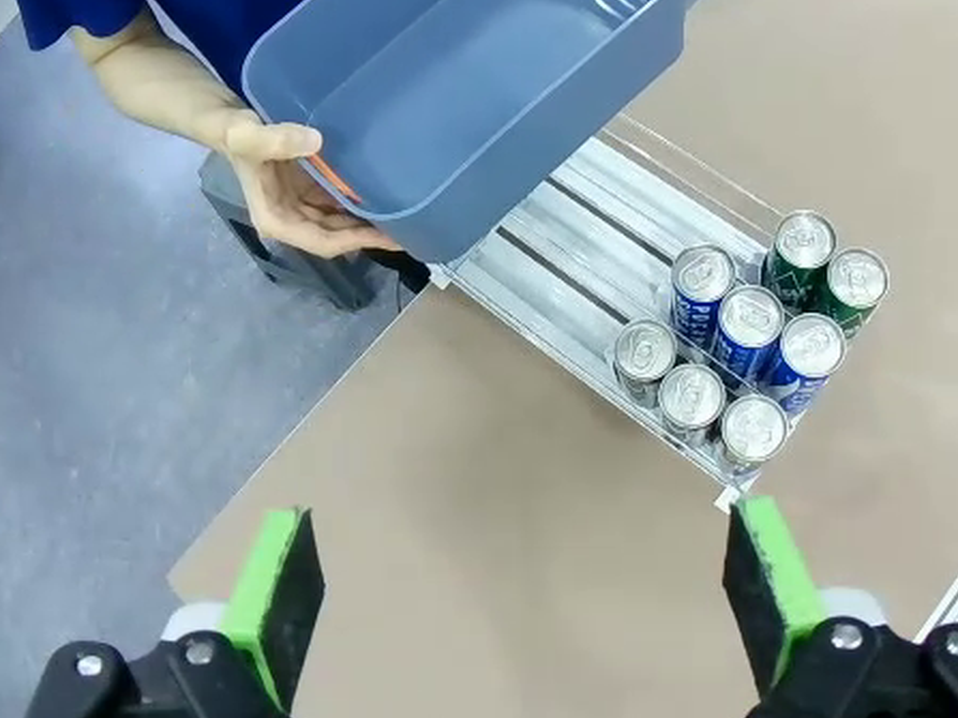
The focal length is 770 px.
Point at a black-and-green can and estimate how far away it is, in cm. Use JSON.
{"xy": [804, 241], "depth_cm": 60.0}
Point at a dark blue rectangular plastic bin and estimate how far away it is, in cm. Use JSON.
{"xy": [481, 41], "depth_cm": 58.6}
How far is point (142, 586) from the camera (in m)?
1.603
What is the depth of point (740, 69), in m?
0.832
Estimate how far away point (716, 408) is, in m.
0.581
